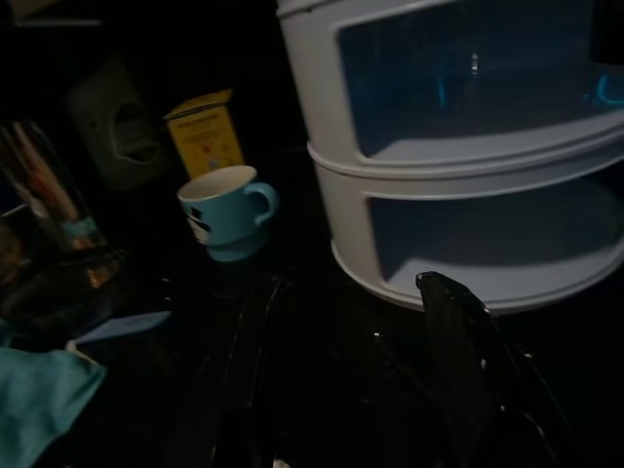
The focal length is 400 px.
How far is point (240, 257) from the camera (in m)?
0.42
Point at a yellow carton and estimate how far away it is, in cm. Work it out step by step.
Pixel: (205, 133)
Edge pixels: (175, 143), (233, 127)
Span in the image = √((233 - 175)² + (143 - 127)²) = 60 px
True span ≈ 6.9 cm
Distance from the camera = focal length × true span / span in the image = 400 × 6.9 / 60 = 46.0 cm
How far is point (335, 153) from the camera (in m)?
0.26
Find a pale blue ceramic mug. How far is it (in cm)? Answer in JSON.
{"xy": [227, 209], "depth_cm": 39.0}
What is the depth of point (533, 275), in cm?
26.7
